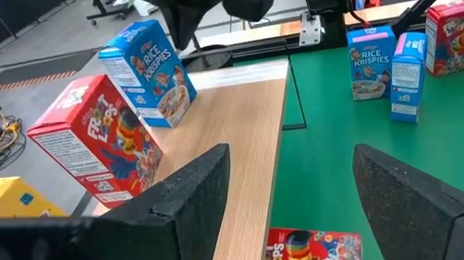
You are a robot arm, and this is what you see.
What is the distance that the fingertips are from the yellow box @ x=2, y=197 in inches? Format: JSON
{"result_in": 7.8}
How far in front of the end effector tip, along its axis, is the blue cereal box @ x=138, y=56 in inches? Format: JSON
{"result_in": 9.4}
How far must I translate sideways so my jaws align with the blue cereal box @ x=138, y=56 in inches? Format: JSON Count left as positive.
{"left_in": 6.1}
